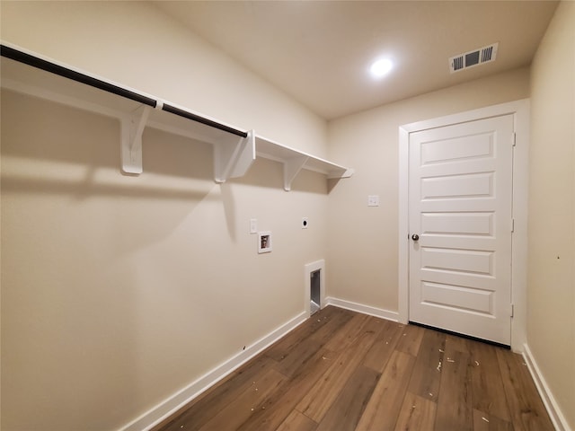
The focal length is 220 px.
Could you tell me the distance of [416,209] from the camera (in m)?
2.34

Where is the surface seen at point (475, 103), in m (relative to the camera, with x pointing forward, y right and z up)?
(2.04, 1.72, 1.02)

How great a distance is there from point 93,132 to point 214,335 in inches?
56.4

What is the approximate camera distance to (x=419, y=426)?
4.17ft

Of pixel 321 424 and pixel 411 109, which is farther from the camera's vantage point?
pixel 411 109

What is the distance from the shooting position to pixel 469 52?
1692 mm

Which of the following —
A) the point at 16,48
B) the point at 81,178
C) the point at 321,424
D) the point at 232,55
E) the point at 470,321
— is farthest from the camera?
the point at 470,321

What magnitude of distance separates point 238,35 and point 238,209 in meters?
1.21

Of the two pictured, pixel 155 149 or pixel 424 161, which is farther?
pixel 424 161

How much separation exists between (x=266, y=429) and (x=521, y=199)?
2544 millimetres

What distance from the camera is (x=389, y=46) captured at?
1628mm

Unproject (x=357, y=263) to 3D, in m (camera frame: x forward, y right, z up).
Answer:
(2.73, 0.85, -0.59)

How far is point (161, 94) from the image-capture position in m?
1.34

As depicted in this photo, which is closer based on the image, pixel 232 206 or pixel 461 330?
pixel 232 206

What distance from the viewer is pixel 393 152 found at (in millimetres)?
2455

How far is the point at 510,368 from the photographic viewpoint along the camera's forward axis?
67.5 inches

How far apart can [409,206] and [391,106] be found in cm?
113

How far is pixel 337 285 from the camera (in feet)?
9.44

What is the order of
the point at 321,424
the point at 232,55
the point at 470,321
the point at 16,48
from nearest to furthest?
the point at 16,48 → the point at 321,424 → the point at 232,55 → the point at 470,321

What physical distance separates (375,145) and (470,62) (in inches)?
39.4

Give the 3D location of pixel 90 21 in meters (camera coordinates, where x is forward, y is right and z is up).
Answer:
(1.08, -0.95, 0.94)

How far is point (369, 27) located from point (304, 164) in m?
1.13

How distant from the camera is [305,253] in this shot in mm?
2527
